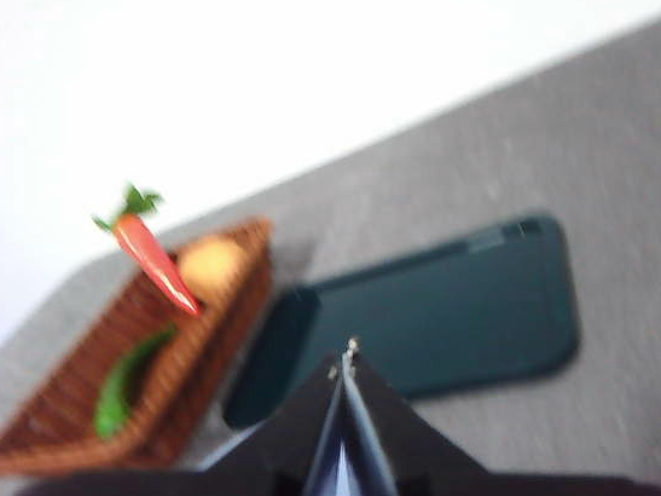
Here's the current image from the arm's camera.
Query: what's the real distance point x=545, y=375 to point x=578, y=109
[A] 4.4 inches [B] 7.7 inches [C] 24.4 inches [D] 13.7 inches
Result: [D] 13.7 inches
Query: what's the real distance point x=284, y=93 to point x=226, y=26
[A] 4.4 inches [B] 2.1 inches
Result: [A] 4.4 inches
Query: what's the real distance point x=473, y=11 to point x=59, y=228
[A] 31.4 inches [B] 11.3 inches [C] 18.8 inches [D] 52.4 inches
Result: [A] 31.4 inches
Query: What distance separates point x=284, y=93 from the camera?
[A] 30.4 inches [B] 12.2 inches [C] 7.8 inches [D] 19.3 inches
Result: [A] 30.4 inches
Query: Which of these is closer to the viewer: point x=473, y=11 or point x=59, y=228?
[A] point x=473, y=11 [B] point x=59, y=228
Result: [A] point x=473, y=11
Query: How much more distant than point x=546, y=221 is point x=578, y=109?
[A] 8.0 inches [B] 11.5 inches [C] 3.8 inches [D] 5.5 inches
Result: [D] 5.5 inches
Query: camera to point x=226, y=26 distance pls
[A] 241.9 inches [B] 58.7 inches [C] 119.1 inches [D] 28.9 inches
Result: [D] 28.9 inches
